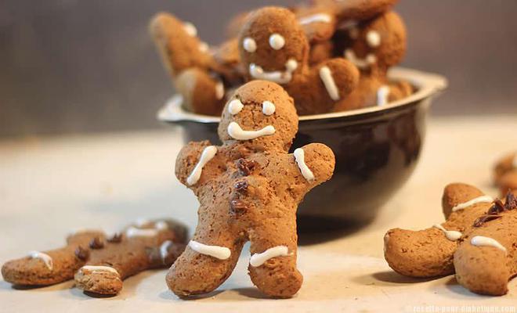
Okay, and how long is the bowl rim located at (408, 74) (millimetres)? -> 140mm
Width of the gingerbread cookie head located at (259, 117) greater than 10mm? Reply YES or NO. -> YES
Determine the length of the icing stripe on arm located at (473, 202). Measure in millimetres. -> 18mm
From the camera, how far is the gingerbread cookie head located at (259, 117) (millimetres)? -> 451mm
